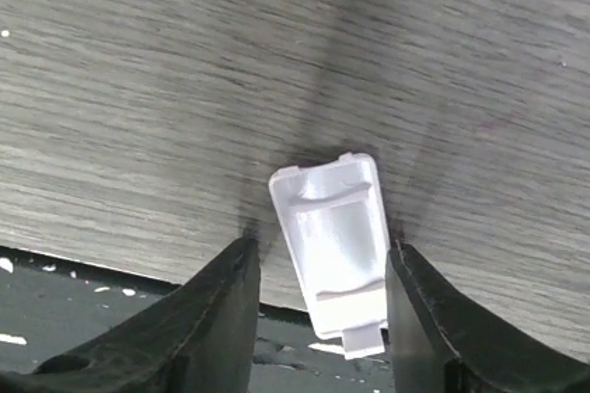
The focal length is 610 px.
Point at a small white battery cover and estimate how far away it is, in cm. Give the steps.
Location: (332, 246)
Endpoints: (295, 269), (389, 247)
Size in pixels = √((389 − 295)² + (269 − 247)²) = 97 px
Real size ≈ 2.4 cm
Depth = focal length × real size / size in pixels = 610 × 2.4 / 97 = 15.1 cm
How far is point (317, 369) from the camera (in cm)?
17.9
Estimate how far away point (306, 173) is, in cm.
13.5
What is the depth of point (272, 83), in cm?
12.4
